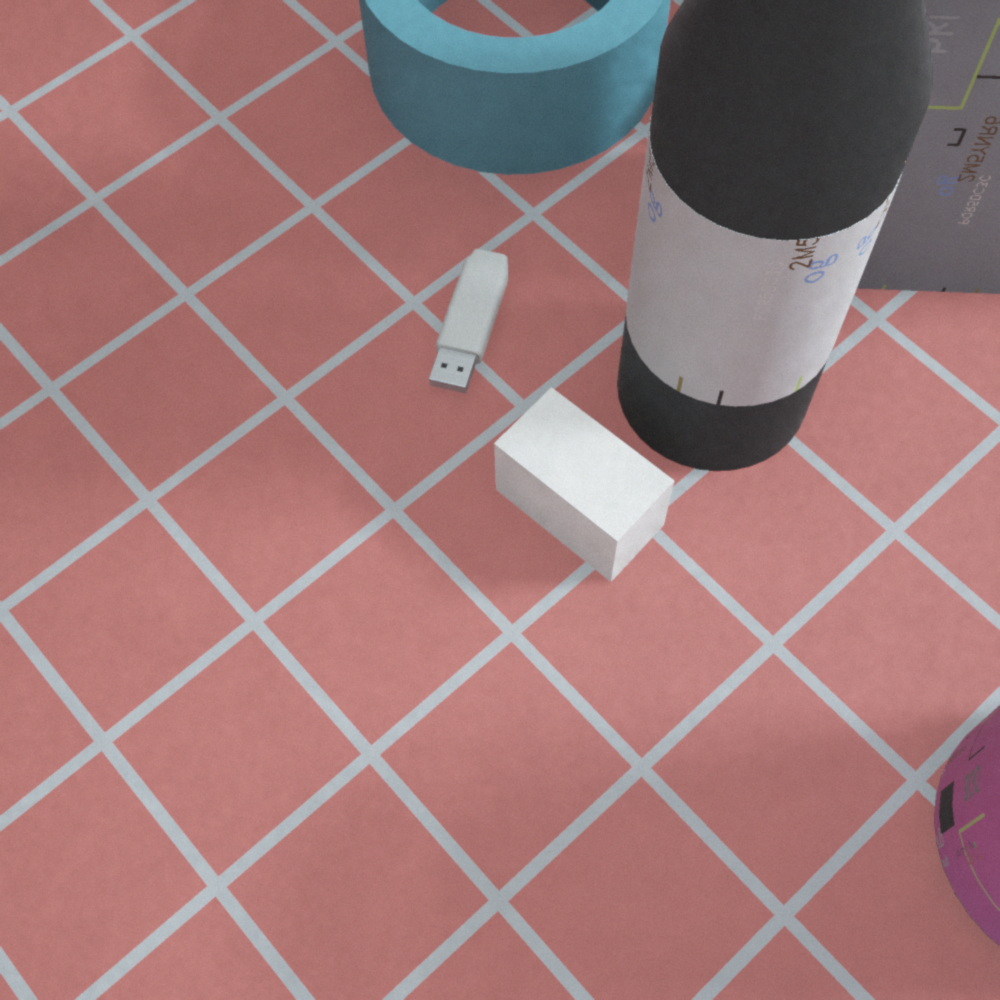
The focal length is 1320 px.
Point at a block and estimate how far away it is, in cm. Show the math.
Position in the image: (581, 483)
Edges: (512, 427), (650, 537)
Size in the image = sqrt((650 - 512)**2 + (537 - 427)**2) = 176 px
True size ~ 5.2 cm
Distance = focal length * true size / size in the image = 1320 * 5.2 / 176 = 39.0 cm
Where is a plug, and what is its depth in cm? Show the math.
Position in the image: (469, 320)
Edges: (446, 313), (491, 328)
Size in the image = sqrt((491 - 446)**2 + (328 - 313)**2) = 47 px
True size ~ 1.5 cm
Distance = focal length * true size / size in the image = 1320 * 1.5 / 47 = 42.1 cm
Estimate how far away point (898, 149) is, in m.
0.282
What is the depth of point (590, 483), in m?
0.367
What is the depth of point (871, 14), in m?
0.254
